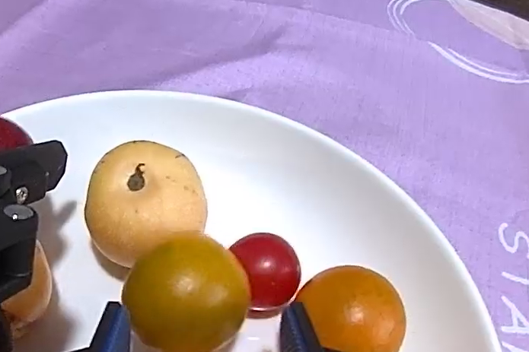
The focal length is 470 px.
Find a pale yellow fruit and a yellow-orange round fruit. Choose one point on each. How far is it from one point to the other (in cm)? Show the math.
Pale yellow fruit: pixel (147, 201), depth ~ 15.7 cm
Yellow-orange round fruit: pixel (186, 293), depth ~ 13.3 cm
Offset in the image plane ~ 3.0 cm
Depth offset = 15.7 - 13.3 = 2.4 cm
Straight-line distance = sqrt(offset in the image plane**2 + depth offset**2) = sqrt(3.0**2 + 2.4**2) = 3.8 cm
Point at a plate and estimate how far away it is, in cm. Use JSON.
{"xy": [287, 125], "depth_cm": 19.0}
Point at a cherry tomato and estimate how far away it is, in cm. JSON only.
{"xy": [266, 271], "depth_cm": 15.3}
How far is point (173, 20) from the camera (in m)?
0.325
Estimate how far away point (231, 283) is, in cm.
13.8
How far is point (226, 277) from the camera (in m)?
0.138
